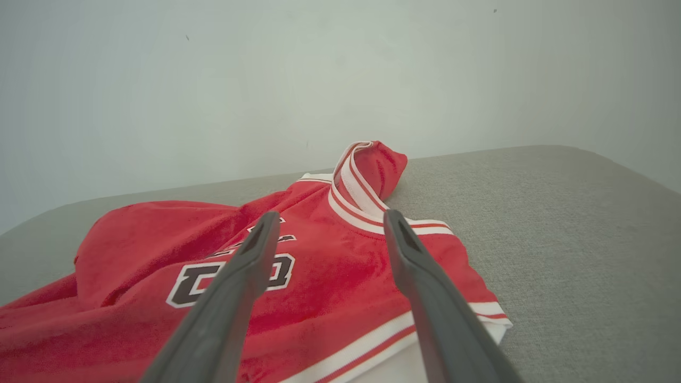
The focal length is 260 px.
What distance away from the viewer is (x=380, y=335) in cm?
15.6

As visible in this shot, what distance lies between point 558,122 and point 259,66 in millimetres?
626

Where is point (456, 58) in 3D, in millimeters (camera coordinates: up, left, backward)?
(293, -218, -488)

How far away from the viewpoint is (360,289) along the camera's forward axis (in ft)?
0.62

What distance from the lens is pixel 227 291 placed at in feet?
0.24

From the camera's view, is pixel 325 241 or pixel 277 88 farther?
pixel 277 88

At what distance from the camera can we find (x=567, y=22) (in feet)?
1.45

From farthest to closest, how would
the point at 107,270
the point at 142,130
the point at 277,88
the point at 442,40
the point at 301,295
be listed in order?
the point at 142,130 > the point at 277,88 > the point at 442,40 > the point at 107,270 > the point at 301,295

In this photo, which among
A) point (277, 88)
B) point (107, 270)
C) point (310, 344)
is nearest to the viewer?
point (310, 344)

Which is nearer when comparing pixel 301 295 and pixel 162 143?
pixel 301 295

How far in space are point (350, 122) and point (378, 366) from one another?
50.0 centimetres

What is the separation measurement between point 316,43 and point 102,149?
591 millimetres

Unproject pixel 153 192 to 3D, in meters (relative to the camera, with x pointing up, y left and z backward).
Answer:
(0.035, 0.347, -0.470)

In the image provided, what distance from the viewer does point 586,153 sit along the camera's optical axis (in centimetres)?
39.0

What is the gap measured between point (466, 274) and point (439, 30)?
479 mm

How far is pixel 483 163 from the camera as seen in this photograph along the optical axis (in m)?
0.38

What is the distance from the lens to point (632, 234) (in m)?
0.22

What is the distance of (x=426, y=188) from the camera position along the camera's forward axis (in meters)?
0.33

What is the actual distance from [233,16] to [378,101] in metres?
0.32

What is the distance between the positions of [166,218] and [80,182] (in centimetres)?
70.9

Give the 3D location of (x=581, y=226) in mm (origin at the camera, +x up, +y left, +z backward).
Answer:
(-14, -221, -234)

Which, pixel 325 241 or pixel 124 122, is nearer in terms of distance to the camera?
pixel 325 241

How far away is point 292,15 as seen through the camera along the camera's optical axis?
0.47 metres
